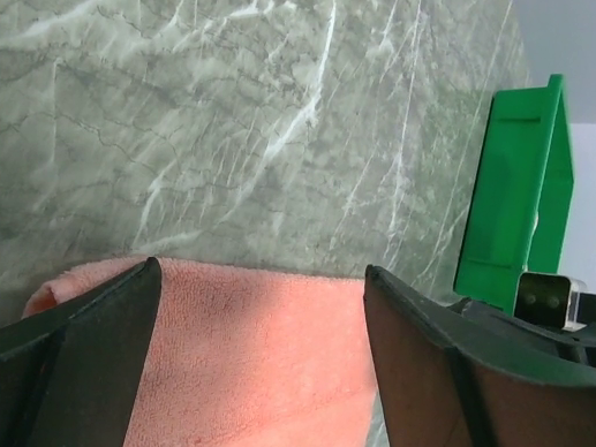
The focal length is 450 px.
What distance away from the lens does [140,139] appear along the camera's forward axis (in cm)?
14.1

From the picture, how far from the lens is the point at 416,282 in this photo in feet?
1.234

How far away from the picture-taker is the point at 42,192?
4.66 inches

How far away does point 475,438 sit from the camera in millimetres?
67

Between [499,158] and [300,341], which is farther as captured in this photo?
[499,158]

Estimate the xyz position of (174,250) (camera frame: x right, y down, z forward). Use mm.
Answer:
(-44, 10, 160)

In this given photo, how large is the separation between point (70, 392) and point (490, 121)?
48.3 cm

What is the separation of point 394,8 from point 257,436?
249 millimetres

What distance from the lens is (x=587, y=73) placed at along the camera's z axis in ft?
2.024

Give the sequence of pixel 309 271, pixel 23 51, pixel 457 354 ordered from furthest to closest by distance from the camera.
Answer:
pixel 309 271 > pixel 23 51 > pixel 457 354

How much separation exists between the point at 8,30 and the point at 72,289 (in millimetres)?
69

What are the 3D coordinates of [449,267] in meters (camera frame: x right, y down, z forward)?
(0.146, 0.043, 0.445)

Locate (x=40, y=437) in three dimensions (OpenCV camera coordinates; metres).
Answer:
(-0.045, 0.038, 0.077)

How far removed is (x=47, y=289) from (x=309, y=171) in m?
0.133

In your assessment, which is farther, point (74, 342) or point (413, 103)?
point (413, 103)

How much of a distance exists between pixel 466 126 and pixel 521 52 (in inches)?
8.96

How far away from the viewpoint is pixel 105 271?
0.135 m

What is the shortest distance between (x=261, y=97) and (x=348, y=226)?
0.347 ft

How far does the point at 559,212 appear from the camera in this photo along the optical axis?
73.5 centimetres

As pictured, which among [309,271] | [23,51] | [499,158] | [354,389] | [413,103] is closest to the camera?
[23,51]

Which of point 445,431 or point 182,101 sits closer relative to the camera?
point 445,431

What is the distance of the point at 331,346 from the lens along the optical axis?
0.258 m

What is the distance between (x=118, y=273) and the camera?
13.9cm
